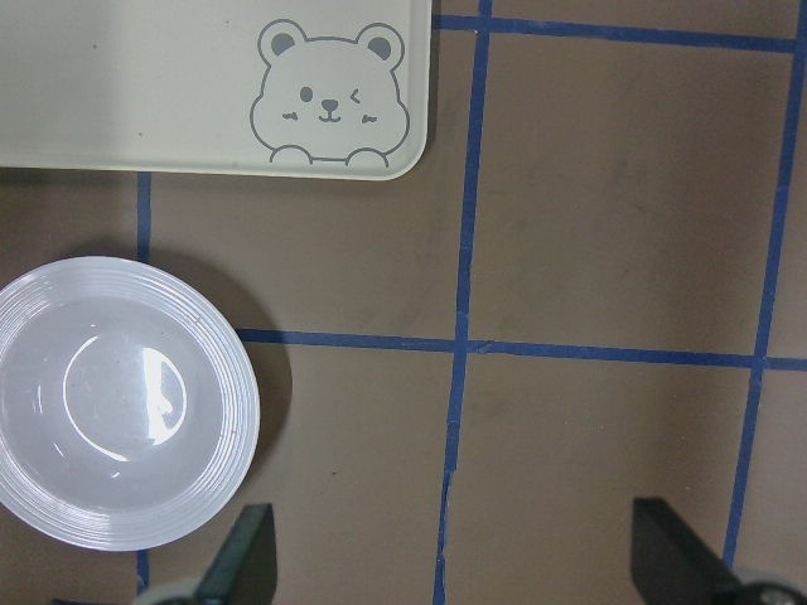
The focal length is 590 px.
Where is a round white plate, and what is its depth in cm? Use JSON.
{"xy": [130, 410], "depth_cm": 45.8}
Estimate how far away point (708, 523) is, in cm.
48.6
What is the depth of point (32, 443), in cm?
44.6
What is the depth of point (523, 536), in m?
0.485
